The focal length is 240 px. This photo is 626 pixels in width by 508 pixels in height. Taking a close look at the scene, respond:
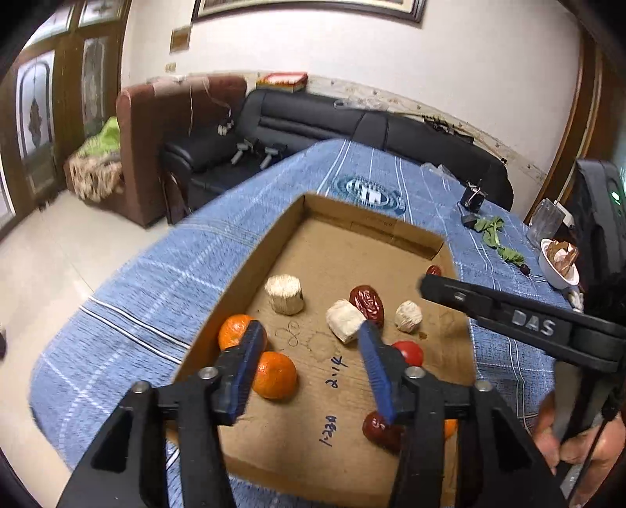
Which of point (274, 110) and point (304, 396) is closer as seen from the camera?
point (304, 396)

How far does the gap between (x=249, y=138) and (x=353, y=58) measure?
89.6 cm

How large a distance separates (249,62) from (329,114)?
0.908 meters

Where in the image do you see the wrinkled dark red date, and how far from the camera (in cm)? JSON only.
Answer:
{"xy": [367, 300], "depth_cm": 20.6}

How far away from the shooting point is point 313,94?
4.170ft

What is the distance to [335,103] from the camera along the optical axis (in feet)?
3.936

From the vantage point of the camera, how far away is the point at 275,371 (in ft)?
0.462

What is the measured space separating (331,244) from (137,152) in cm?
133.4

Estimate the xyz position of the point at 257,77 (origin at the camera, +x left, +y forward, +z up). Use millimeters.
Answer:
(415, 1405, 1423)

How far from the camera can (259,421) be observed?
0.443 ft

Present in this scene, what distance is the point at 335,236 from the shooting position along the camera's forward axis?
0.306 metres

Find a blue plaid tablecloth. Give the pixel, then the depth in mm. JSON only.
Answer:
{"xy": [188, 258], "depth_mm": 223}

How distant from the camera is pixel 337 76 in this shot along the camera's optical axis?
1.257 m

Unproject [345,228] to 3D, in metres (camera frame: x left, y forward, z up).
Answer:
(-0.046, 0.320, 0.047)

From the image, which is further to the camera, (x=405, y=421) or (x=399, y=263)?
(x=399, y=263)

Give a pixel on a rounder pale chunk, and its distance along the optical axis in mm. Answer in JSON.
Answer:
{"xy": [408, 317], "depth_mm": 207}

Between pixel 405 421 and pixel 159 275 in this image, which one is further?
pixel 159 275

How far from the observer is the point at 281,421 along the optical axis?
138 mm

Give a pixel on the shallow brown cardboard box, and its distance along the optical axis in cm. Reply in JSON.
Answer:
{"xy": [344, 225], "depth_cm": 31.8}

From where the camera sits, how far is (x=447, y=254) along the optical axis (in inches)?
10.81

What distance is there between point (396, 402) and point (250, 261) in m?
0.167
